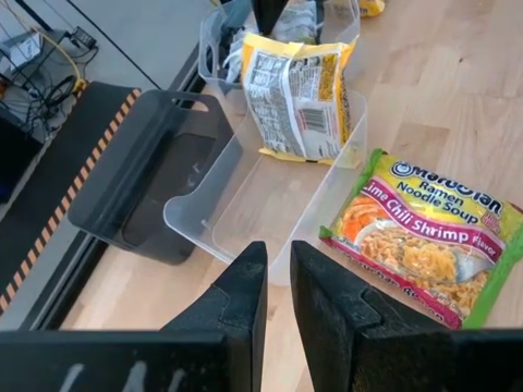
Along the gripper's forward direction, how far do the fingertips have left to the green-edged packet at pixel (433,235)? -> 16.2 cm.
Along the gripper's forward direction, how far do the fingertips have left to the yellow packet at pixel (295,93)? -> 23.7 cm.
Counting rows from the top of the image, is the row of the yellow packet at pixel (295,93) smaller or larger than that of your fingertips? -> Smaller.
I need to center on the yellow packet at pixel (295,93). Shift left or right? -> Right.
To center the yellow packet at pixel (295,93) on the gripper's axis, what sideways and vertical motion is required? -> Right 3.1 cm and up 3.7 cm.
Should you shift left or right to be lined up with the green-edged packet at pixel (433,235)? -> Right.
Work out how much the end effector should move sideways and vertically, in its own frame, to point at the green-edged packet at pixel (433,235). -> Right 13.9 cm and down 7.0 cm.
